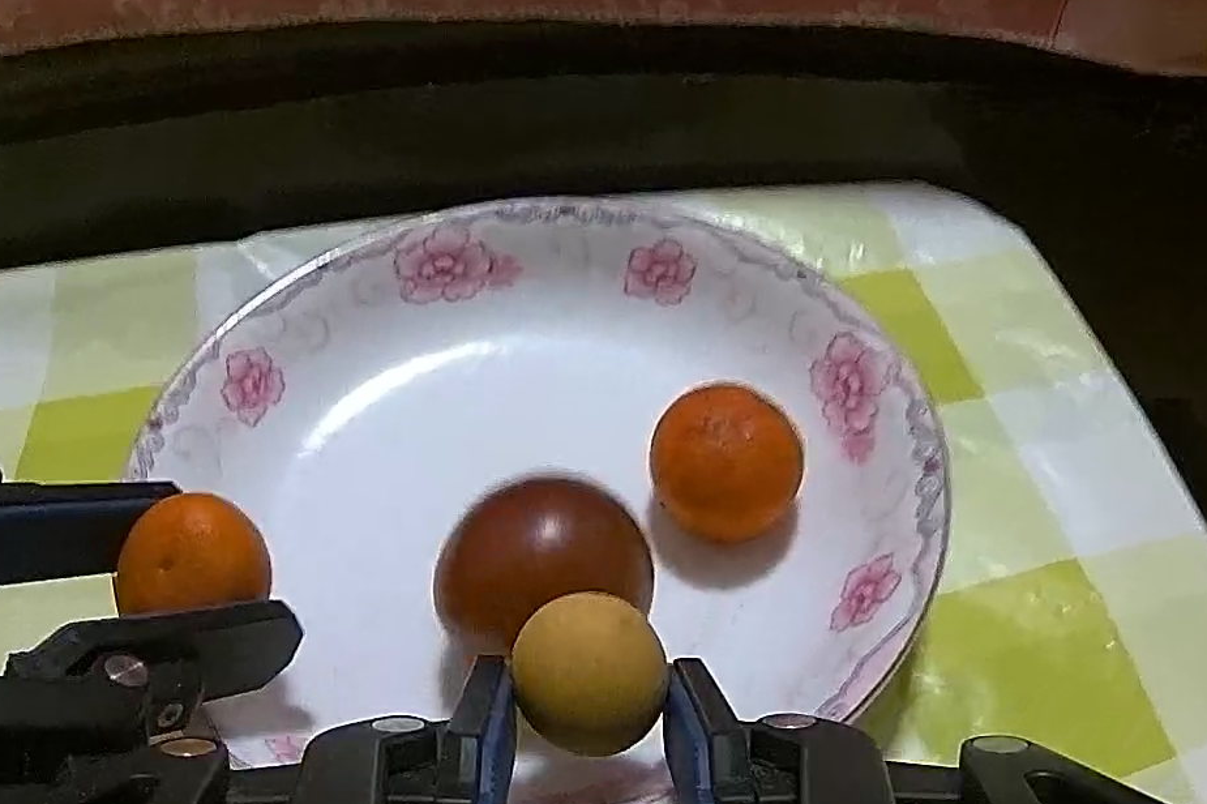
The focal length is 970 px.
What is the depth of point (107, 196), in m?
0.300
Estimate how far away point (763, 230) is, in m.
0.293
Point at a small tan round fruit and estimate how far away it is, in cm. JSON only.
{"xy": [590, 671], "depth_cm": 13.7}
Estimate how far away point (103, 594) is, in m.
0.219
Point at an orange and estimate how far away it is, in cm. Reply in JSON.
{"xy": [195, 554], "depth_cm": 16.2}
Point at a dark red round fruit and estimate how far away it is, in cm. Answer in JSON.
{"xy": [544, 563], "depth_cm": 17.2}
